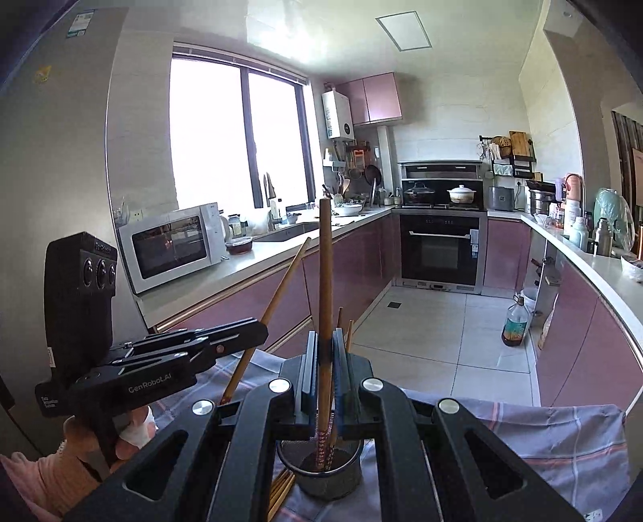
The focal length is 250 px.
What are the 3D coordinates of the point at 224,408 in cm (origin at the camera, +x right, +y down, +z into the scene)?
(-3.5, 4.6, 7.3)

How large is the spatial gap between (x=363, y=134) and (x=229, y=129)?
1.714 metres

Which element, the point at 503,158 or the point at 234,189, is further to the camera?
the point at 503,158

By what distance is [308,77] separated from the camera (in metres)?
1.866

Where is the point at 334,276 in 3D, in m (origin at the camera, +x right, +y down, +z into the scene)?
(0.071, -0.012, 1.522)

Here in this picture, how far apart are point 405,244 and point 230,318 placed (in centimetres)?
190.4

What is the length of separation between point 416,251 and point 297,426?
2.391 m

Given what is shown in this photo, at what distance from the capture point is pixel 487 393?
1.028 metres

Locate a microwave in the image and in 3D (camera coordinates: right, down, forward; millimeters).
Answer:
(173, 245), at (-556, -121, 792)

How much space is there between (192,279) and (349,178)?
7.156 ft

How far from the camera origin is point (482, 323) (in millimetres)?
1618

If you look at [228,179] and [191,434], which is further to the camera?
[228,179]

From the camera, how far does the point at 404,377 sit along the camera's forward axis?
4.318ft

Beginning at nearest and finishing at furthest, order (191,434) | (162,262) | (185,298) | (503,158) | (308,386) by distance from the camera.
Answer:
(191,434) < (308,386) < (185,298) < (162,262) < (503,158)

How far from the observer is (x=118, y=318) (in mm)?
431

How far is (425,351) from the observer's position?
1496mm

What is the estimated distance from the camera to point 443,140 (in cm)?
213.5

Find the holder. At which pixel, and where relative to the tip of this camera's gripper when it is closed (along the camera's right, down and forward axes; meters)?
(346, 478), offset (0.025, 0.186, 0.077)

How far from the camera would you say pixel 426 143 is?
7.398 feet
